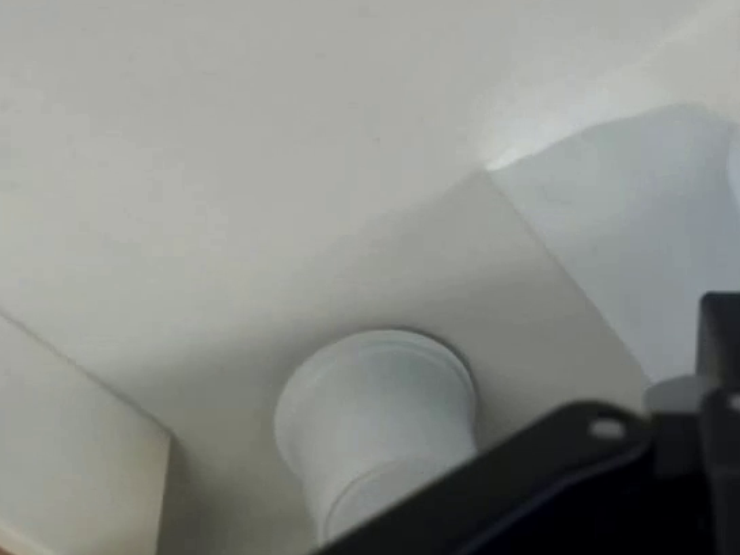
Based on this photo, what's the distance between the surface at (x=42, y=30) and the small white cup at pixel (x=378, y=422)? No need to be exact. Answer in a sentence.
A string stretched from the surface at (x=42, y=30) to the small white cup at pixel (x=378, y=422) would measure 108mm.
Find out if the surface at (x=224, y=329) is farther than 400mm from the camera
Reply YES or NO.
NO
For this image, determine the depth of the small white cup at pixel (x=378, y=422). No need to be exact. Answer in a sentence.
The range from the camera to the small white cup at pixel (x=378, y=422) is 228mm.
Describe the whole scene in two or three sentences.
A pale, plain surface fills most of the view, with a white, cup-like object with a flared rim near the lower middle. A pale box-like shape is at the lower left, and a bluish-white sheet-like area is at the upper right. Black gripper parts reach in from the lower right, and soft shadows fall across the surface.
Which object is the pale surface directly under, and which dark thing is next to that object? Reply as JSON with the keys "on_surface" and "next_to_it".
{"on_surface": "white cup-like object", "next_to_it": "black gripper"}
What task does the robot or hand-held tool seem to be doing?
Probably reaching for a white cup-like object
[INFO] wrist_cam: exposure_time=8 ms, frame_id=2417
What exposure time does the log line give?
8 ms
